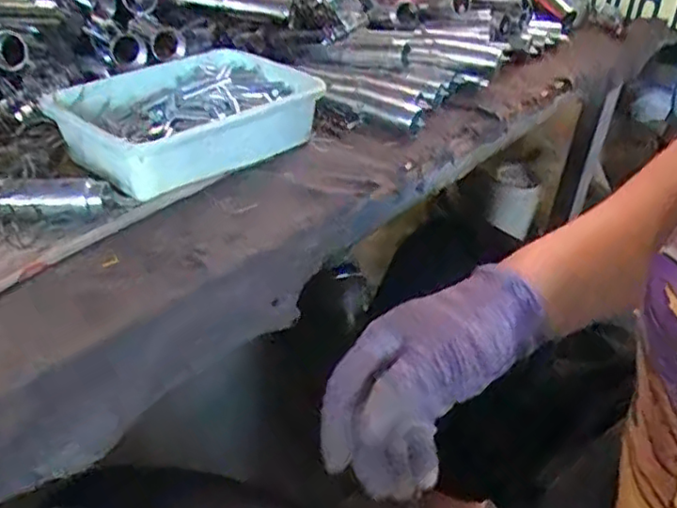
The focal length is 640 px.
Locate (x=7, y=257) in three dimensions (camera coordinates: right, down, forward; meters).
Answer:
(-0.184, 0.002, 0.359)

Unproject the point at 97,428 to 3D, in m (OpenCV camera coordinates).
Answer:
(-0.129, 0.093, 0.343)

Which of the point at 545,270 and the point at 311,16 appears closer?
the point at 545,270

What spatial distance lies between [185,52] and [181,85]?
3.7 cm

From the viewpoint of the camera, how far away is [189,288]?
35.9 centimetres

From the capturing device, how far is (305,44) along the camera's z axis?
0.591m

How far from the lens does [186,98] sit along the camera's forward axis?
49.9 cm

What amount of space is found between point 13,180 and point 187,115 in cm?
14.7

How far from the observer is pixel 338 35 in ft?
2.049

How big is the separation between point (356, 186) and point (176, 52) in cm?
20.4

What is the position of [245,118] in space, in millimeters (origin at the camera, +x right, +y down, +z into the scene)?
(-62, -91, 433)

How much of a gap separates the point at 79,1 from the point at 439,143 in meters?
0.381

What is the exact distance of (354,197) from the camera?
447 mm

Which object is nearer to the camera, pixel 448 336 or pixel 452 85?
pixel 448 336

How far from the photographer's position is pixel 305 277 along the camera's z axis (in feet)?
1.436

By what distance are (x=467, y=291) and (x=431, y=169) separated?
166 millimetres

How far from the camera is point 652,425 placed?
22.4 cm

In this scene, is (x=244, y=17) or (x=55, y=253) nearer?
(x=55, y=253)

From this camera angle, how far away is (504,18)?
649 millimetres

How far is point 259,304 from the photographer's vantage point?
0.413 meters

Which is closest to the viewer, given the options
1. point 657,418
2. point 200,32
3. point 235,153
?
point 657,418

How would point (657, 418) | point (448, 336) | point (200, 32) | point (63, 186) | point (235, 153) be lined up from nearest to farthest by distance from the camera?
point (657, 418) → point (448, 336) → point (63, 186) → point (235, 153) → point (200, 32)

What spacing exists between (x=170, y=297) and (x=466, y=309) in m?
0.161
